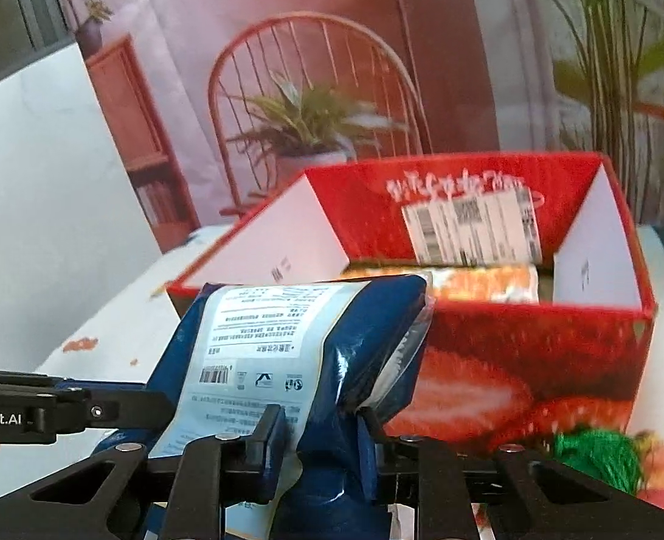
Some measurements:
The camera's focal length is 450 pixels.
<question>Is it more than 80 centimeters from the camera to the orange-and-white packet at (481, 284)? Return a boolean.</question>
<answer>False</answer>
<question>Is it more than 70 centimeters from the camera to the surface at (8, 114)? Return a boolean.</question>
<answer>True</answer>
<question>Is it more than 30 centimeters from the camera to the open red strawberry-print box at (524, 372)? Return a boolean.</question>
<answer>False</answer>
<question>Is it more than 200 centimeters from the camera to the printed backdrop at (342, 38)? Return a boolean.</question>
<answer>False</answer>
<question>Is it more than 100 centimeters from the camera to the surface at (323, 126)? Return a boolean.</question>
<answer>False</answer>
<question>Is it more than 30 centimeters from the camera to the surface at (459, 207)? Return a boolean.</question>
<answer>True</answer>
